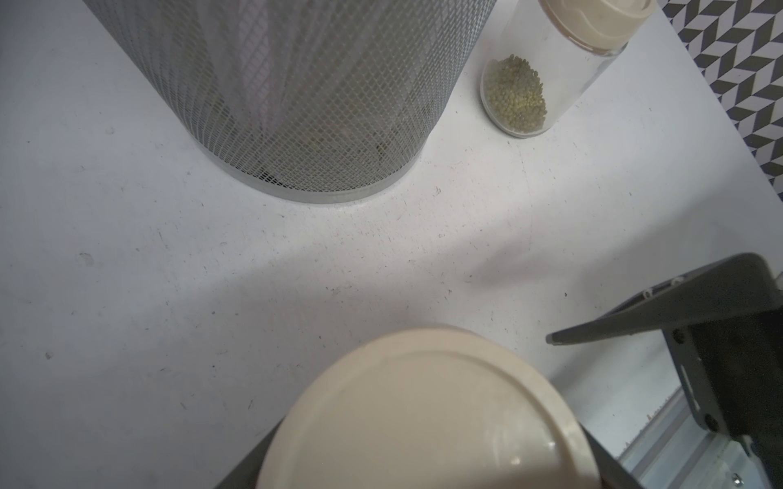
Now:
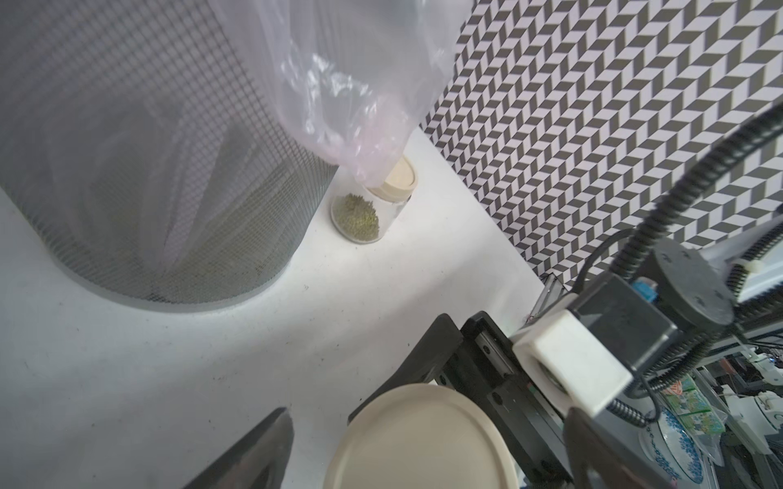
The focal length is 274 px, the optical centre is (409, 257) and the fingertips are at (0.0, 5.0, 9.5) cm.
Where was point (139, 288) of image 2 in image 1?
[243, 157]
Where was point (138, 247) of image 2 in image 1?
[217, 81]
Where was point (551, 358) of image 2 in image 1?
out of view
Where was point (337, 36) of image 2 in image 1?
out of view
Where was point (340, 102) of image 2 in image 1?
out of view
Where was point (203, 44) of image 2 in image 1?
out of view
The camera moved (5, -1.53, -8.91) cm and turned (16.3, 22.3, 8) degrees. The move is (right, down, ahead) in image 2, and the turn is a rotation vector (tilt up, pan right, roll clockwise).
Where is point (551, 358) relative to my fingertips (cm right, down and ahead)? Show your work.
Same point in image 1: out of view, so can't triangulate
Depth ≈ 10.1 cm
Right of the camera ≈ 5.2 cm
Down from the camera ≈ 3.5 cm
From the fingertips = (right, down, depth) − fingertips = (5.2, 3.5, 10.1) − (0.0, 5.0, 9.5) = (5.2, -1.5, 0.6) cm
Is that point where the fingertips would close? no
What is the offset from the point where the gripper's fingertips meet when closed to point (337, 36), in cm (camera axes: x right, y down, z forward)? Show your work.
Same point in image 1: out of view, so can't triangulate
Depth ≈ 10.9 cm
Right of the camera ≈ -2.9 cm
Down from the camera ≈ -8.3 cm
From the fingertips = (right, down, depth) − fingertips = (-2.9, -8.3, 10.9) − (0.0, 5.0, 9.5) = (-2.9, -13.3, 1.4) cm
Is that point where the fingertips would close? no
